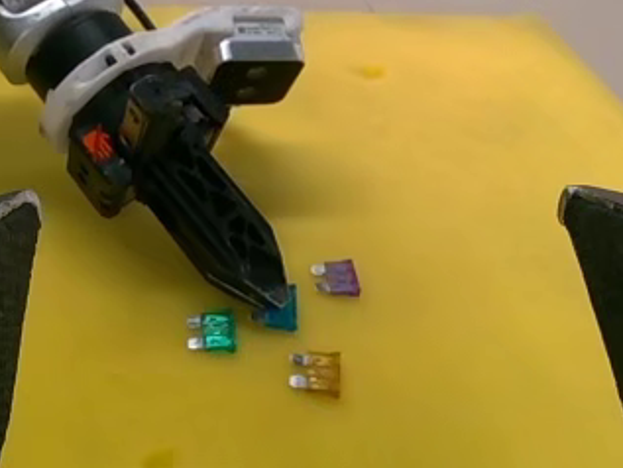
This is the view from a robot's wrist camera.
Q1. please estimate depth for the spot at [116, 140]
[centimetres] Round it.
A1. 29

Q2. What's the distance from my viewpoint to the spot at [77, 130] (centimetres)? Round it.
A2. 29

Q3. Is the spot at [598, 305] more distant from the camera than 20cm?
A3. No.

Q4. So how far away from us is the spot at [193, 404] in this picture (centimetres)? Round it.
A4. 28

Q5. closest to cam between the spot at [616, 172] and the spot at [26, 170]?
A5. spot at [26, 170]

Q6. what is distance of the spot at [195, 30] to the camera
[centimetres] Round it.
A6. 31

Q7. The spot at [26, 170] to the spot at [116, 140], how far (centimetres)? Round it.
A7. 8

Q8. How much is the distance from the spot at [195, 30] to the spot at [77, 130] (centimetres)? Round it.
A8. 6

